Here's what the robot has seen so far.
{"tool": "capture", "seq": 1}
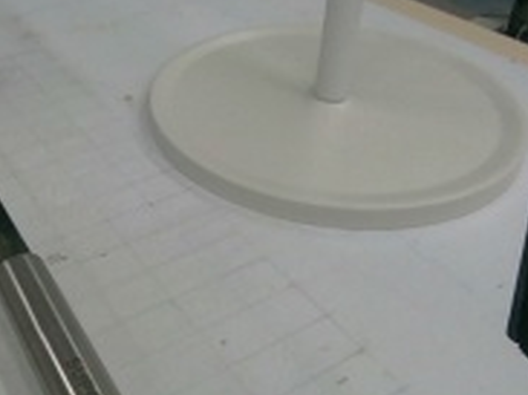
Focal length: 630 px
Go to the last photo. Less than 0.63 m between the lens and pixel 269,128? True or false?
true
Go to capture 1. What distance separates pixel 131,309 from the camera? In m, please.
around 0.25 m
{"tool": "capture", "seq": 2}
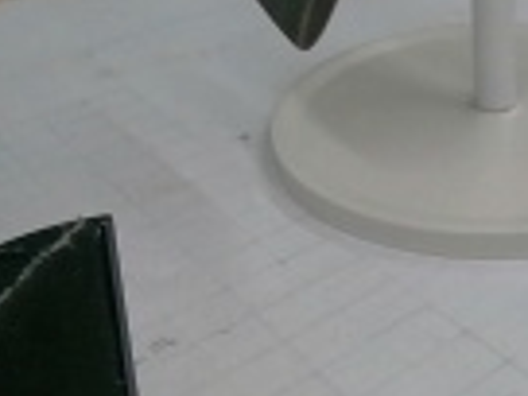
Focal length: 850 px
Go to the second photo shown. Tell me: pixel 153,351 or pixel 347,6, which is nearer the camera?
pixel 153,351
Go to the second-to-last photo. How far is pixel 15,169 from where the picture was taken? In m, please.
around 0.31 m
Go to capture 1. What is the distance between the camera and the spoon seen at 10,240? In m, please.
around 0.25 m
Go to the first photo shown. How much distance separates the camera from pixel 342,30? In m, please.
around 0.35 m
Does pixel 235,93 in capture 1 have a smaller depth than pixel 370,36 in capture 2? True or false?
true
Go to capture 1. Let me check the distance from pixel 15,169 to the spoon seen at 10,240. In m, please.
around 0.07 m
